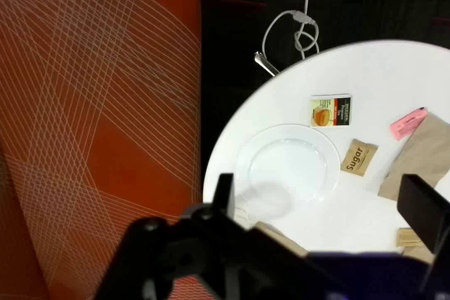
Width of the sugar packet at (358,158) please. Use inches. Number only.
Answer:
1.8
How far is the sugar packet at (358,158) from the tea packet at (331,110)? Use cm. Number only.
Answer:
10.6
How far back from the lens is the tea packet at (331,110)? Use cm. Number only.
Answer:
49.6
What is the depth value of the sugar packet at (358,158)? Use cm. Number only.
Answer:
53.7
